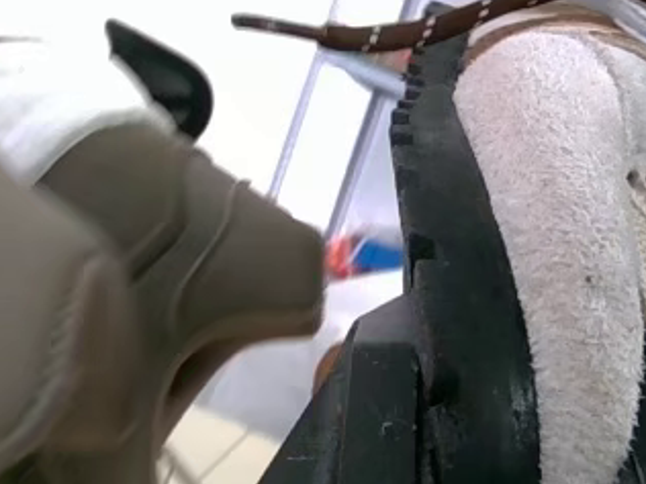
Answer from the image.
Question: in the picture how much farther away the surface at <1, 397> is than the surface at <391, 417>
Answer: The offset in depth of the surface at <1, 397> relative to the surface at <391, 417> is 2.0 cm.

Question: Find the distance between the surface at <624, 291> and the camera.
Answer: The estimated depth of the surface at <624, 291> from the camera is 6.7 cm.

Question: Which of the surface at <25, 291> and the surface at <485, 278> is at the greater distance from the camera?
Answer: Between the surface at <25, 291> and the surface at <485, 278>, the more distant from the lens is the surface at <25, 291>.

Question: What's the as-the-crow-flies distance from the surface at <391, 417> to the surface at <583, 54>?
Answer: The Euclidean distance from the surface at <391, 417> to the surface at <583, 54> measures 4.9 cm.

Question: Work out how far the surface at <550, 221> is from the camera's viewpoint.
Answer: The camera sees the surface at <550, 221> at a depth of 7.1 cm.

